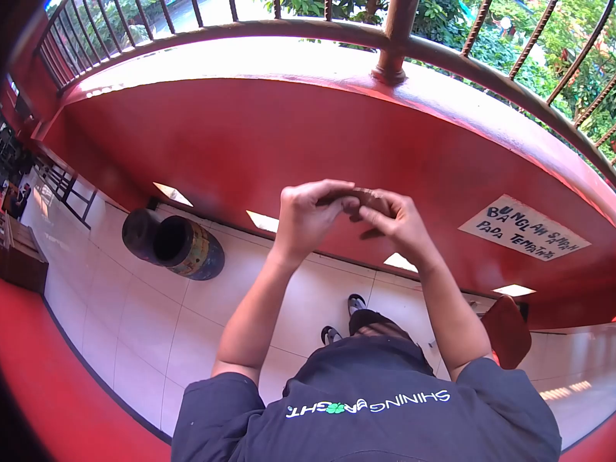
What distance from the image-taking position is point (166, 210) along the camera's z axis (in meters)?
1.70

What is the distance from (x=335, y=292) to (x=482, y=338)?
115.7cm

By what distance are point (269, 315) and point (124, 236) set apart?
134.7 centimetres

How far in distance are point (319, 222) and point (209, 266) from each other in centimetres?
115.9

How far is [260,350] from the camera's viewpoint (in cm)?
35.4

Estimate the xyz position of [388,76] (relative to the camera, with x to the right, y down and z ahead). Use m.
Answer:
(0.136, -0.278, 0.341)

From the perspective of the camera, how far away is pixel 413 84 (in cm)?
35.0

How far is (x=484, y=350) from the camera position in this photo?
0.892 feet

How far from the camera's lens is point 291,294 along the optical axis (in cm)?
143.3

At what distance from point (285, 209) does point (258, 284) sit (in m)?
0.12

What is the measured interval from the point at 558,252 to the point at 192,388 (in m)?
1.10

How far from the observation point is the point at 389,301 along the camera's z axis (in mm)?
1394

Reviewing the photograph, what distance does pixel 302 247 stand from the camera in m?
0.32

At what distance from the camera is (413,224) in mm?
309

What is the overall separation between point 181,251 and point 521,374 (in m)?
1.32

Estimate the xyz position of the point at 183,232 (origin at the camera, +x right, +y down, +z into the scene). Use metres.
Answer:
(-0.634, 0.010, 1.088)

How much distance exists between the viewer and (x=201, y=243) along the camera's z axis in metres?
1.17

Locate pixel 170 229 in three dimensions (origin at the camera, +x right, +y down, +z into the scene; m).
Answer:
(-0.740, -0.008, 1.115)
